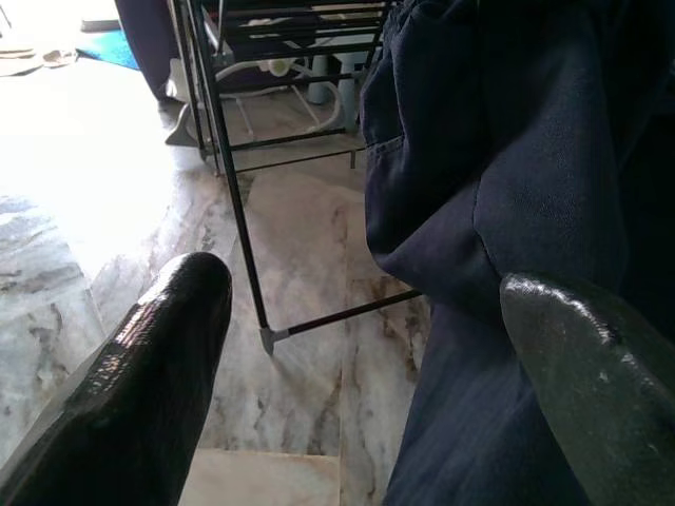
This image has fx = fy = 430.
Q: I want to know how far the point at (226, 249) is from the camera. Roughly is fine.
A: 112 cm or so.
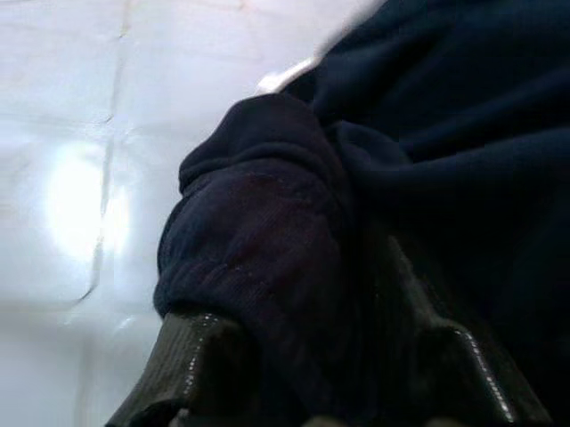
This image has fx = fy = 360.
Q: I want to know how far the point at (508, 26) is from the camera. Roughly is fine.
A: 7 cm or so.
